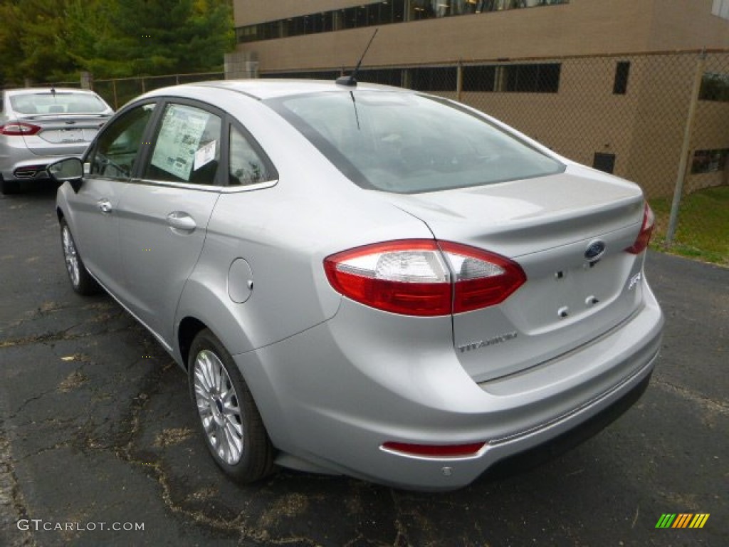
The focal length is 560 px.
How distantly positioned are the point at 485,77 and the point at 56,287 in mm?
15456

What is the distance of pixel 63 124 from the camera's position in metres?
8.03

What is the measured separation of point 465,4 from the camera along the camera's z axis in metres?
18.5

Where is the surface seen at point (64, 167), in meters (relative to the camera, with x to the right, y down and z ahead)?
(-1.95, -0.69, 3.67)

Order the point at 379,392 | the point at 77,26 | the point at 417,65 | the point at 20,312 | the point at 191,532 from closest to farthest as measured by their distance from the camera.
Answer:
the point at 379,392 → the point at 191,532 → the point at 20,312 → the point at 417,65 → the point at 77,26

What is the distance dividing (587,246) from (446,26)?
63.1 feet

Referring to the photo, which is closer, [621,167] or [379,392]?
[379,392]

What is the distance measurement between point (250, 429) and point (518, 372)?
1.02 meters

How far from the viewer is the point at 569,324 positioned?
1955 millimetres

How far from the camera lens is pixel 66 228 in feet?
14.6

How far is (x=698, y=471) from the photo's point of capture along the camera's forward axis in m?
2.53

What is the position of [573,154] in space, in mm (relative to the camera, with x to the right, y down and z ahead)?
(5737, -3274, 15453)

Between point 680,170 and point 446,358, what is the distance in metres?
5.48

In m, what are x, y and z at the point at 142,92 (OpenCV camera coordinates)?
(-8.18, -6.66, 20.69)

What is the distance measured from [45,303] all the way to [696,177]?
61.7ft

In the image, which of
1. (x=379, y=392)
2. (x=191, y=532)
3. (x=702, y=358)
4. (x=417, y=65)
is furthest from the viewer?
(x=417, y=65)

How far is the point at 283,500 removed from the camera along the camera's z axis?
2322 millimetres

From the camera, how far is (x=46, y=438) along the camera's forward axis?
2.72m

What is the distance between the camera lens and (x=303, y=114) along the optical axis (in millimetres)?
2354

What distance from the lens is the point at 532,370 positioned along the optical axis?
183cm

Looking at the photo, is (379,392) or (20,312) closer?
(379,392)

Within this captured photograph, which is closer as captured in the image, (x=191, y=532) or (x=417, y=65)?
(x=191, y=532)

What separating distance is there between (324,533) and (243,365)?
0.73 m
